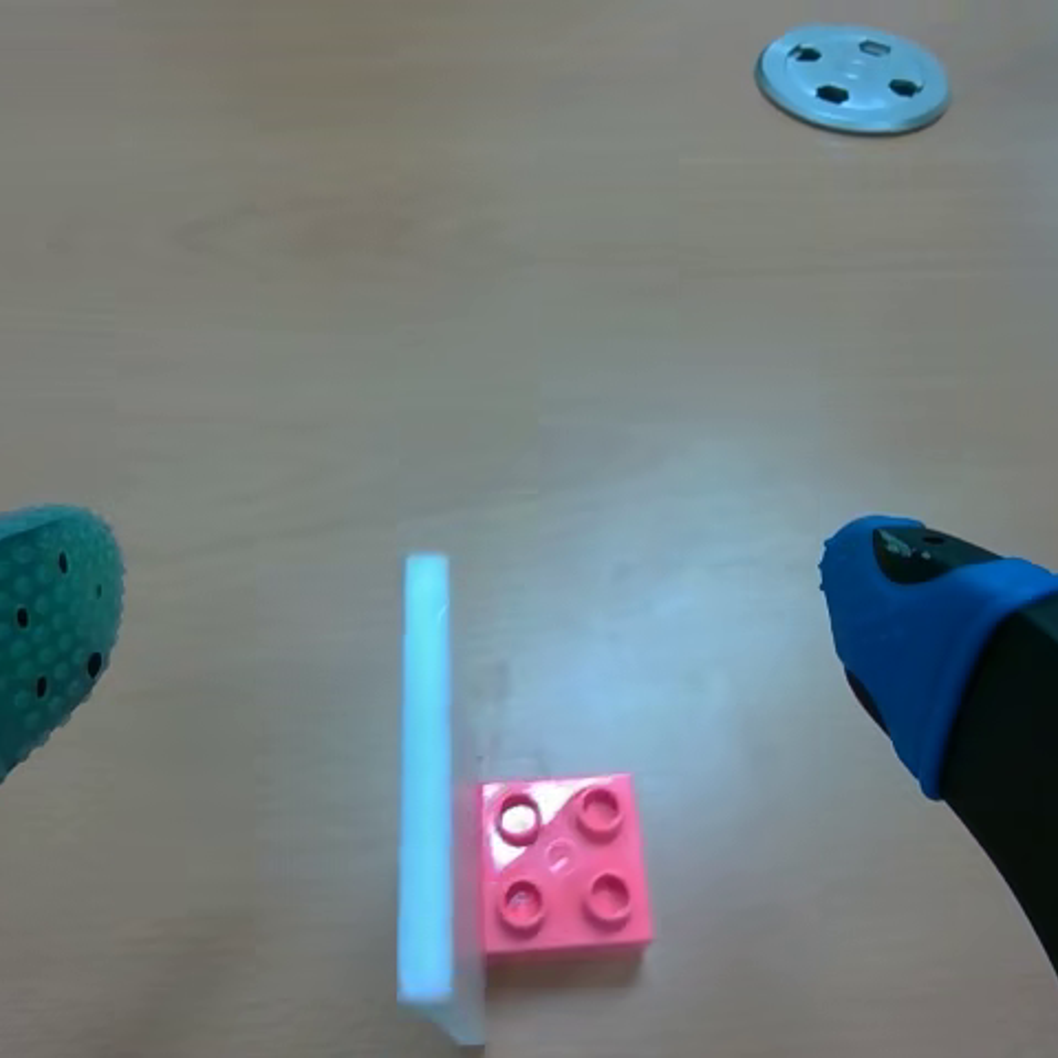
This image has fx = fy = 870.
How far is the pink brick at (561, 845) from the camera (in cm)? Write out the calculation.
True size ≈ 3.5 cm
Edges: (557, 779), (568, 953)
Size in the image = √((568 - 557)² + (953 - 779)²) = 174 px
Depth = focal length × true size / size in the image = 870 × 3.5 / 174 = 17.5 cm
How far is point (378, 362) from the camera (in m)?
0.274
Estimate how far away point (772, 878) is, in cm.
19.8
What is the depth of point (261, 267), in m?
0.294
